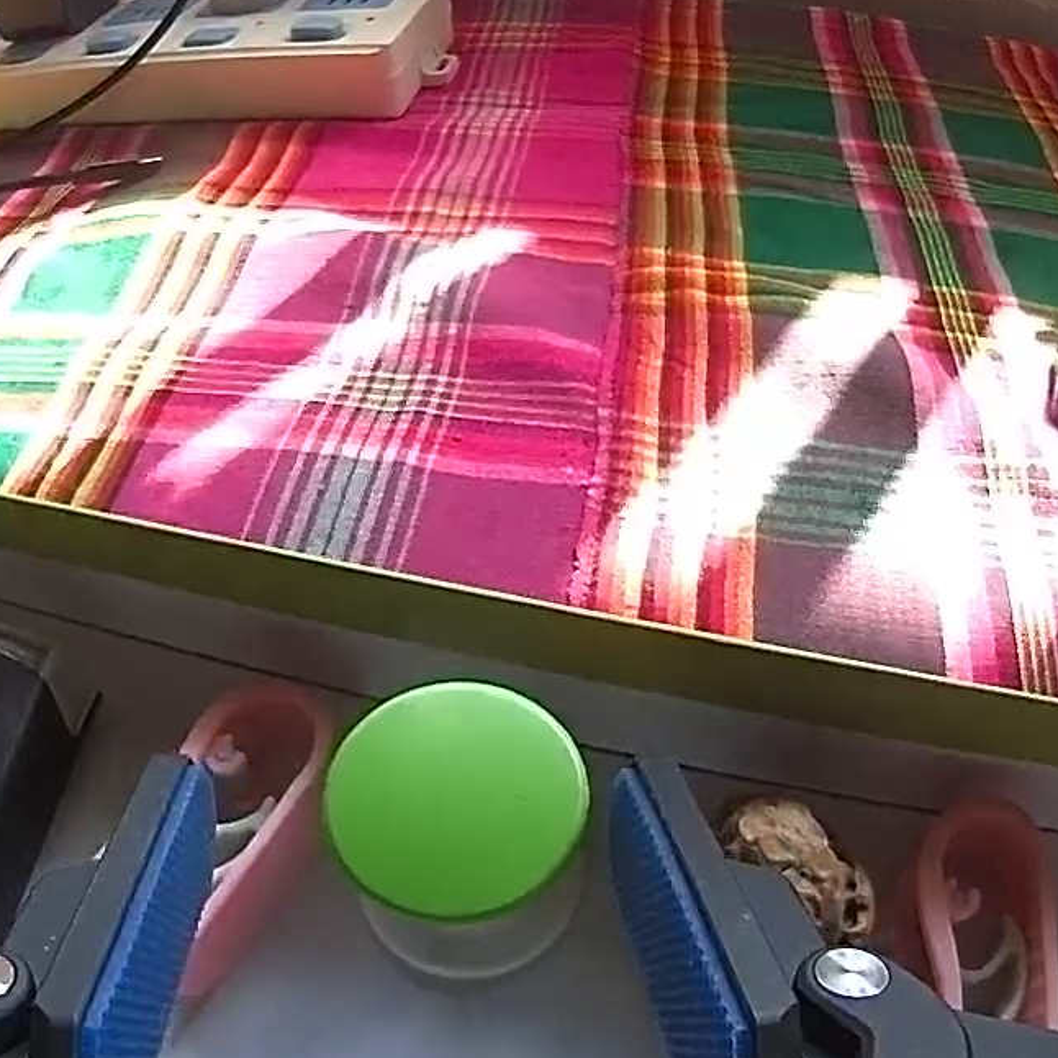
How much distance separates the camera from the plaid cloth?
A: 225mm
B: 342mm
A
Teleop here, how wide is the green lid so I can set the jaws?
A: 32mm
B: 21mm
A
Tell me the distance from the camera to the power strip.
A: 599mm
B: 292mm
B
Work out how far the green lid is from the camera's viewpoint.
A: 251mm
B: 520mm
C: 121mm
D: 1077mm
C
